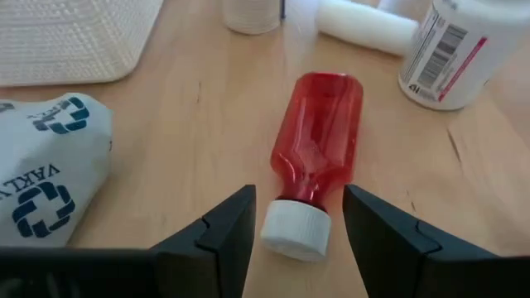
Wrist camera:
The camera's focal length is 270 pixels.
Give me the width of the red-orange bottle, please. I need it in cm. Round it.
4 centimetres
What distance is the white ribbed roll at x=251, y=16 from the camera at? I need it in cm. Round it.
23 centimetres
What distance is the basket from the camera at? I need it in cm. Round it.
16 centimetres
